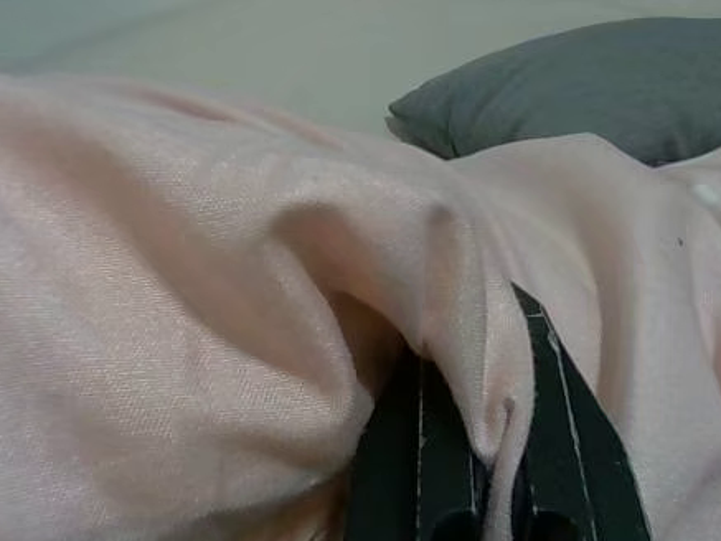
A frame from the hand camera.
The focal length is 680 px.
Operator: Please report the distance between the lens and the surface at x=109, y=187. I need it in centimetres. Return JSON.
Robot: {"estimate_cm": 8.1}
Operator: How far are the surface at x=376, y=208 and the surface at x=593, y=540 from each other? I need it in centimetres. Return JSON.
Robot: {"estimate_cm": 4.0}
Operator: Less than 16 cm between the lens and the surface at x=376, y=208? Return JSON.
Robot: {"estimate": true}
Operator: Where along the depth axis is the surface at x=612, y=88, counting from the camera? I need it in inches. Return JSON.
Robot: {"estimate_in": 16.8}
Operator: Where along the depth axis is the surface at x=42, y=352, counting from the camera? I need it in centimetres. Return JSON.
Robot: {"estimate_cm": 7.7}
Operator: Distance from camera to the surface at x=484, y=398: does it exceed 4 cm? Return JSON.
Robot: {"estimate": true}
